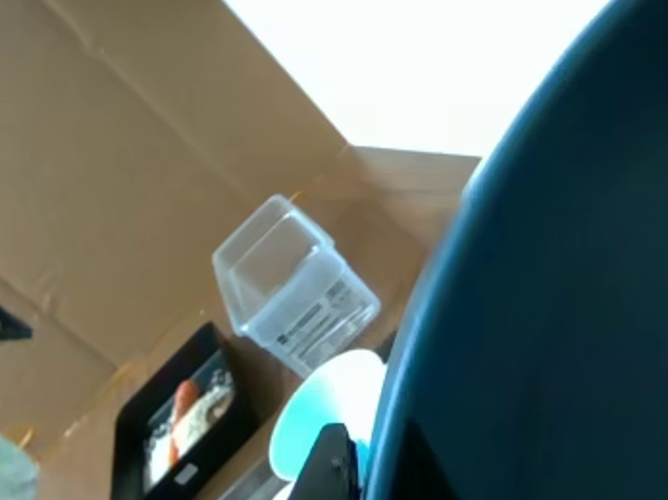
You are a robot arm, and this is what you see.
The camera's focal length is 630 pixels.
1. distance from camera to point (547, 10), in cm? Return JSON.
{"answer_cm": 44.1}
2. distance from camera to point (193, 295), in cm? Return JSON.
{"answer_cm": 117.6}
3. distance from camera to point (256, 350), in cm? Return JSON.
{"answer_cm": 80.9}
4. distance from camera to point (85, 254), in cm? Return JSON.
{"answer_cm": 110.9}
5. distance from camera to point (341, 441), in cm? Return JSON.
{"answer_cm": 8.8}
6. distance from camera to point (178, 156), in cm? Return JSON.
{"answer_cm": 112.5}
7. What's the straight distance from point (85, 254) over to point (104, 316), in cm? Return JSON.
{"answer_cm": 11.6}
